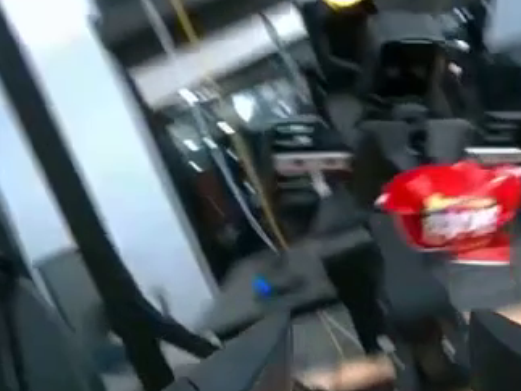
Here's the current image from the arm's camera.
(1) distance left right from fingers to the red candy packet seen at [452, 202]? In cm, please.
Solution: Measured sideways from the fingers, the position of the red candy packet seen at [452, 202] is 4.7 centimeters right.
(2) How much does the wrist need to advance for the fingertips to be even with the red candy packet seen at [452, 202]? In cm, please.
Solution: Moving straight along its axis, the tool tip reaches the level of the red candy packet seen at [452, 202] after 16.3 centimeters.
